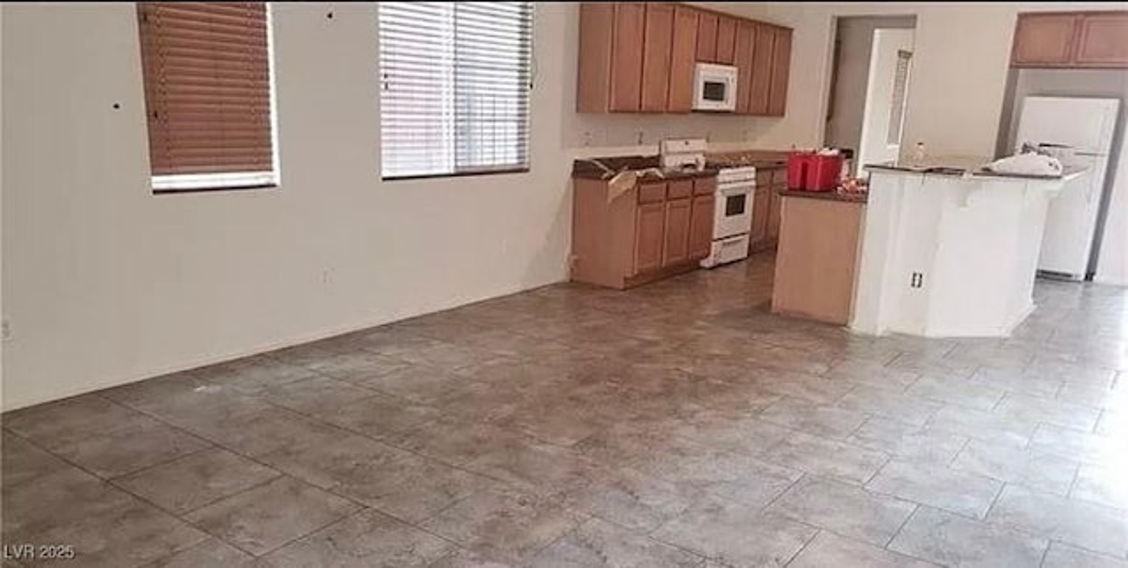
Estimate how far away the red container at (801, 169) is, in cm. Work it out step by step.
Edge pixels: (800, 151), (793, 190)
Physical size ≈ 25.6 cm
Apparent size = √((800 - 793)² + (190 - 151)²) = 40 px
Focal length ≈ 790 px
Depth = focal length · physical size / apparent size = 790 · 25.6 / 40 = 505.6 cm
